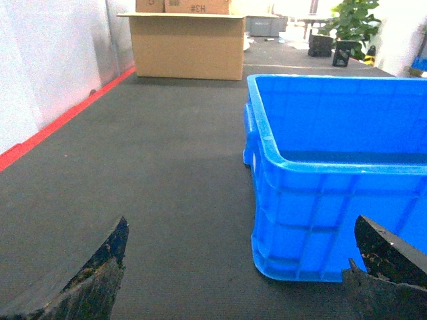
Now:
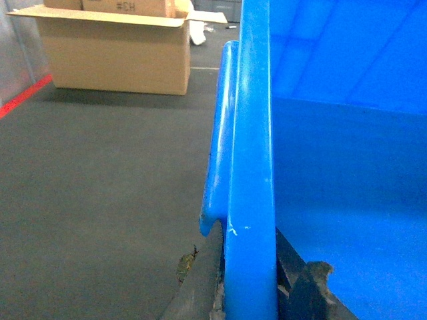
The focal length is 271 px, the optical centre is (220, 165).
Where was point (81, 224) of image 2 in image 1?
[185, 142]
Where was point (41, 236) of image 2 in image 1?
[159, 146]
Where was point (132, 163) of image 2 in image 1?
[210, 116]
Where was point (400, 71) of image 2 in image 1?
out of view
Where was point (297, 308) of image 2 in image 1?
on the gripper
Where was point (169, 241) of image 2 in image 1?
hidden
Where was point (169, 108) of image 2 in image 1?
[231, 86]
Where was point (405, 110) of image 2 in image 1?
out of view
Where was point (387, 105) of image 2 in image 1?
out of view
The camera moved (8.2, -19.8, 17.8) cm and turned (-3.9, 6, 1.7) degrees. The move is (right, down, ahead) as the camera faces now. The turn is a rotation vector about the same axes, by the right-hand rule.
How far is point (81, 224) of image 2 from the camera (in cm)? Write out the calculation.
Match in image 1: (185, 142)
Lens distortion: small
Corrected for the turn = (185, 142) rotated by (3.9, -6, -1.7) degrees = (154, 124)
Parallax in y = 124 − 224 = -100 px
Pixels from centre = 124 − 165 = -41 px
Depth = (focal length × move down − pixels from centre × move ahead) ÷ parallax = (271 × (-19.8) − (-41) × 17.8) ÷ (-100) = (-5365.8 − (-729.8)) ÷ (-100) = -4636 ÷ (-100) = 46.4 cm
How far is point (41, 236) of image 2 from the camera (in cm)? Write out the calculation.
Match in image 1: (159, 146)
Lens distortion: small
Corrected for the turn = (159, 146) rotated by (3.9, -6, -1.7) degrees = (127, 129)
Parallax in y = 129 − 236 = -107 px
Pixels from centre = 129 − 165 = -36 px
Depth = (focal length × move down − pixels from centre × move ahead) ÷ parallax = (271 × (-19.8) − (-36) × 17.8) ÷ (-107) = (-5365.8 − (-640.8)) ÷ (-107) = -4725 ÷ (-107) = 44.2 cm
